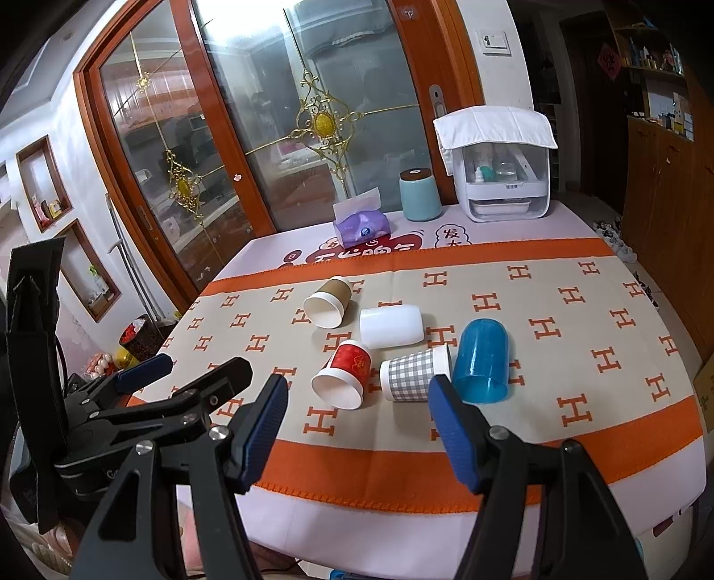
brown paper cup pixel:
(328, 300)
blue translucent cup position in the image:
(482, 360)
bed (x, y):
no bed in this image
the red paper cup distance from lens:
0.332 m
farther one between the spot at (371, 405) and the spot at (404, 193):
the spot at (404, 193)
the white plastic cup depth value:
0.394 m
